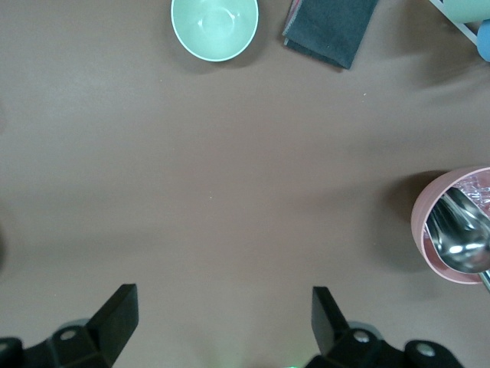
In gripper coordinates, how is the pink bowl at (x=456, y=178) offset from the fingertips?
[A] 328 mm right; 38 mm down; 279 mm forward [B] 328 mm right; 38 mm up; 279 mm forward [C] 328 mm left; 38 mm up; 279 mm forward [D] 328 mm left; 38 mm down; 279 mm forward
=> B
